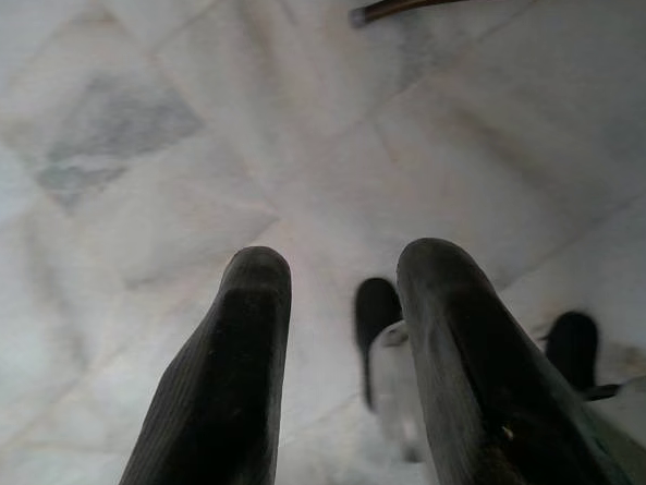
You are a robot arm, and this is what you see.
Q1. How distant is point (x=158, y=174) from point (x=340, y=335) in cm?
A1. approx 35.0 cm

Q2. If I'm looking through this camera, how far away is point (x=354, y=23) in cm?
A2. 64.0 cm or so.

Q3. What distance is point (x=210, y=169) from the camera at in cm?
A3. I'd say 63.7 cm.

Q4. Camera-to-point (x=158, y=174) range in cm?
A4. The camera is 63.8 cm from point (x=158, y=174).

